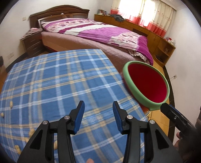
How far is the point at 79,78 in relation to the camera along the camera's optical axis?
252 mm

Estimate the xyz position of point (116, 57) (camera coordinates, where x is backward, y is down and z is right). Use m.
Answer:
(-0.664, -0.234, 0.156)

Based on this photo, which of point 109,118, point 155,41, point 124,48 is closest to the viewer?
point 109,118

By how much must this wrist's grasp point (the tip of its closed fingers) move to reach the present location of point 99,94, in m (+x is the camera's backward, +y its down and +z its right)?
(-0.094, 0.000, -0.001)

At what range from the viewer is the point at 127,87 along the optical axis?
26.1 centimetres

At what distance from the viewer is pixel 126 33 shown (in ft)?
3.728

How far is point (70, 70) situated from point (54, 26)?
1.589 meters

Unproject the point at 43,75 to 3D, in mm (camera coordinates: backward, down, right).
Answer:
(-233, -30, -210)

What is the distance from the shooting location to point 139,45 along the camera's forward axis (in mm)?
766

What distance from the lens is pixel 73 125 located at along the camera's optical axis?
0.068 m

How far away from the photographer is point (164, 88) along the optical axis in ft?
0.890

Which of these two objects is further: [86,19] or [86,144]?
[86,19]

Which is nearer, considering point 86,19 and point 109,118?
point 109,118

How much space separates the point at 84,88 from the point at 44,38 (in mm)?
1522

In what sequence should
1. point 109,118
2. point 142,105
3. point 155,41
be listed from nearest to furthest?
point 109,118
point 142,105
point 155,41

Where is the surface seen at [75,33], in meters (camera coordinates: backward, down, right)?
(-0.825, -0.644, -0.321)

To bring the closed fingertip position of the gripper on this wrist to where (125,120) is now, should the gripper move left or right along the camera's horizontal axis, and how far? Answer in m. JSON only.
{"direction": "right", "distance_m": 0.029}

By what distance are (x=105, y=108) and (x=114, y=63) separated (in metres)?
0.573

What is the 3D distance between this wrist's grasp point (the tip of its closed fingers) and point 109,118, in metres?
0.080

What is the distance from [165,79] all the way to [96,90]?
34.2cm

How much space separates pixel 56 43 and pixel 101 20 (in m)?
2.569

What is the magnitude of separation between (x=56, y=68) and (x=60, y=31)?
1103 mm

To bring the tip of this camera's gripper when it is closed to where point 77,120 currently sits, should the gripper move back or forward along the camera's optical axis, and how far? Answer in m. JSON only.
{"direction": "back", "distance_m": 0.053}

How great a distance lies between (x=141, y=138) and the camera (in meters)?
0.149

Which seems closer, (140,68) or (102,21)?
(140,68)

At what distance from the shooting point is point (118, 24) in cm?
224.3

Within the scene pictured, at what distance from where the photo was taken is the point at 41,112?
5.97 inches
